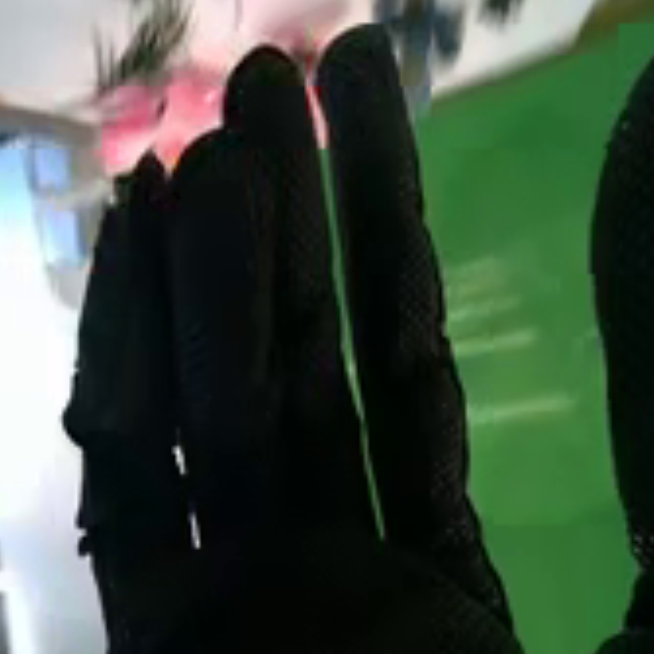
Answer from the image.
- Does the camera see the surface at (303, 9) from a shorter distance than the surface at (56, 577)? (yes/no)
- Yes.
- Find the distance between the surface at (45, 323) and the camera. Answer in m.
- 2.65 m.
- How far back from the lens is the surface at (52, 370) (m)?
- 2.68 m.
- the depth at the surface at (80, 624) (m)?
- 2.81 m.
